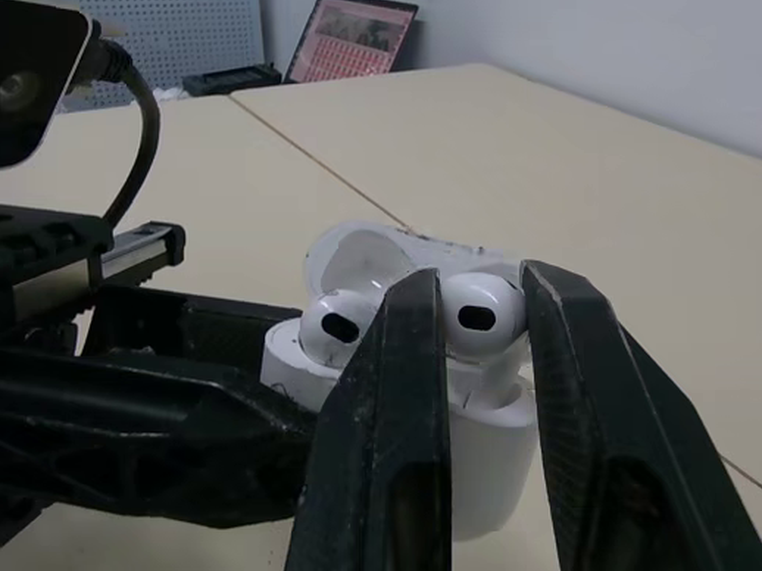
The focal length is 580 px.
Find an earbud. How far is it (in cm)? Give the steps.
Location: (336, 320)
Edges: (312, 359), (353, 291)
Span in pixels = sqrt((353 - 312)^2 + (359 - 291)^2) = 79 px
Real span ≈ 1.4 cm
Distance = focal length * real span / span in pixels = 580 * 1.4 / 79 = 10.3 cm
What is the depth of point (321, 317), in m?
0.10
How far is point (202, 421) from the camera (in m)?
0.09
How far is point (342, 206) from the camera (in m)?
0.45
